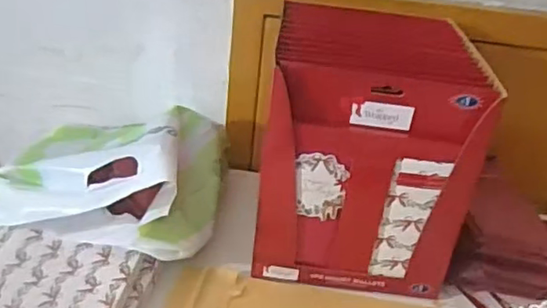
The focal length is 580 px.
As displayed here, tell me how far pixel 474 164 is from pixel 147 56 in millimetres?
465

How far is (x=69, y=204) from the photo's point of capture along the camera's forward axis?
1.798 ft

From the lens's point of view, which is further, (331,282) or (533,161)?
(533,161)

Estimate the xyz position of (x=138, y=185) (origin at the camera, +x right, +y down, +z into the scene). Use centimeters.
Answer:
(-12.6, 2.9, 54.1)

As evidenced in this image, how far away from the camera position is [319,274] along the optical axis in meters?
0.614

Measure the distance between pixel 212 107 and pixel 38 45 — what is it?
0.865 ft

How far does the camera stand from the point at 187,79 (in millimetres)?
794

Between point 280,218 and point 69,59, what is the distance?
1.390 ft

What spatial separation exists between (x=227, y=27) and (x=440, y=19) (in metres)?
0.267

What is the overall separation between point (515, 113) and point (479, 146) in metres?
0.290

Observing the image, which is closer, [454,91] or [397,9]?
[454,91]

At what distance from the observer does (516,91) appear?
2.507 feet

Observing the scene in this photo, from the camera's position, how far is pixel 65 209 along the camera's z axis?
54.4 centimetres

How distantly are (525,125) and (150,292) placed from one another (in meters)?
0.535

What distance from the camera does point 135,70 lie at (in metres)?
0.804

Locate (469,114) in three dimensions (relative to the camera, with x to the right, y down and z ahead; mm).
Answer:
(176, -36, 523)

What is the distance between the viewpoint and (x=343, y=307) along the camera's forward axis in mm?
590

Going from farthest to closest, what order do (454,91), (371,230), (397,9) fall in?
(397,9) > (371,230) > (454,91)

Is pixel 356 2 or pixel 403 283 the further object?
pixel 356 2

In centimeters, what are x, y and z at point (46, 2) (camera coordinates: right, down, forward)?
(-30.7, -20.4, 79.1)

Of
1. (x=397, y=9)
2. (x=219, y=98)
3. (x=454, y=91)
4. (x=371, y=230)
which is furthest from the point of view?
(x=219, y=98)

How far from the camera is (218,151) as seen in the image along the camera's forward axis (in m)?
0.714

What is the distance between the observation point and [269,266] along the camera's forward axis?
2.033 ft
